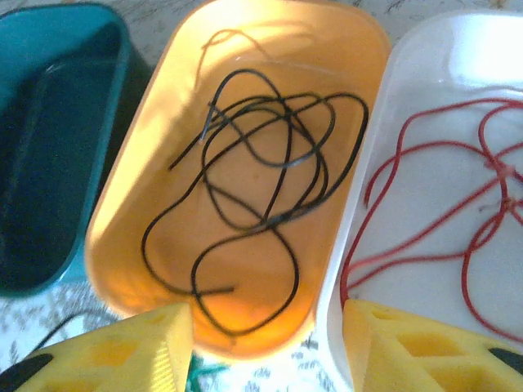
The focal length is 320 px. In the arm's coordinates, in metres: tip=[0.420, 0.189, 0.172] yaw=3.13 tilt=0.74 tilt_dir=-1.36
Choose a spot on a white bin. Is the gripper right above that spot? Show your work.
White bin: at (441, 49)
Spot straight below the gripper: (307, 299)
Offset right in the image ≈ 0.104 m
Offset up in the image ≈ 0.162 m
Image right, in the arm's axes = (cos(yaw), sin(yaw)) = (cos(3.13), sin(3.13)) = (-1.000, 0.012)
Image up, in the arm's axes = (-sin(yaw), cos(yaw)) = (-0.012, -1.000)
Move = offset right × image right + offset up × image up = 0.104 × (-1.000, 0.012) + 0.162 × (-0.012, -1.000) = (-0.106, -0.161) m
New position = tip + move = (0.420, 0.189) + (-0.106, -0.161) = (0.314, 0.028) m
Length of the move = √((-0.106)² + (-0.161)²) = 0.193 m
Lined up (within 0.02 m)? 0.193 ≥ 0.02, so no
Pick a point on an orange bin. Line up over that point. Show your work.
Orange bin: at (327, 42)
Spot straight below the gripper: (307, 299)
Offset right in the image ≈ 0.029 m
Offset up in the image ≈ 0.189 m
Image right, in the arm's axes = (cos(yaw), sin(yaw)) = (cos(3.13), sin(3.13)) = (-1.000, 0.012)
Image up, in the arm's axes = (-sin(yaw), cos(yaw)) = (-0.012, -1.000)
Move = offset right × image right + offset up × image up = 0.029 × (-1.000, 0.012) + 0.189 × (-0.012, -1.000) = (-0.031, -0.189) m
New position = tip + move = (0.420, 0.189) + (-0.031, -0.189) = (0.389, 0.000) m
Length of the move = √((-0.031)² + (-0.189)²) = 0.192 m
Lined up to begin with (within 0.02 m)? 0.192 ≥ 0.02, so no
